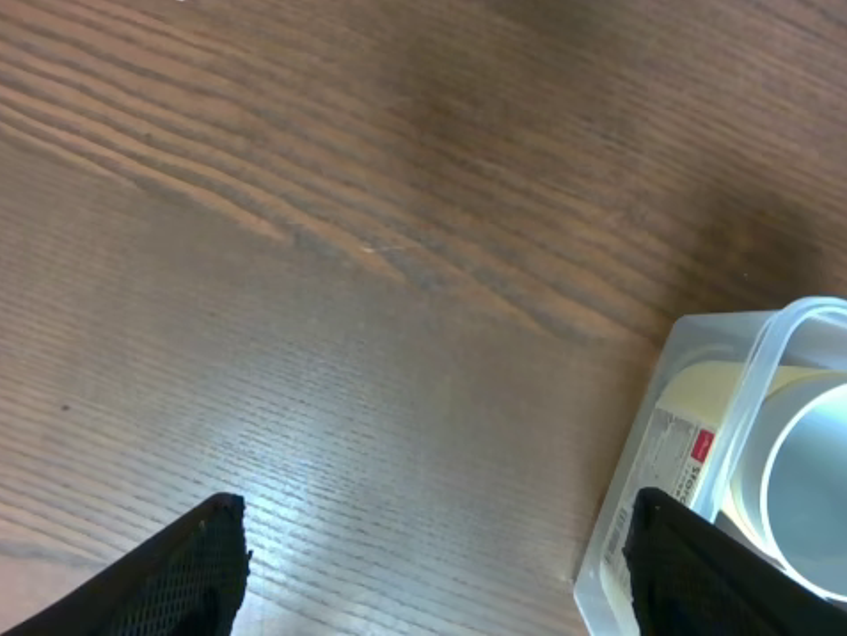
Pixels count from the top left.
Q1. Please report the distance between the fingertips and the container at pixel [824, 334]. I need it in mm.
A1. 194 millimeters

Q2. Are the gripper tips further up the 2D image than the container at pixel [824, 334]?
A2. no

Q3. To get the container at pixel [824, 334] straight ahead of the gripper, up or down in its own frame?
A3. down

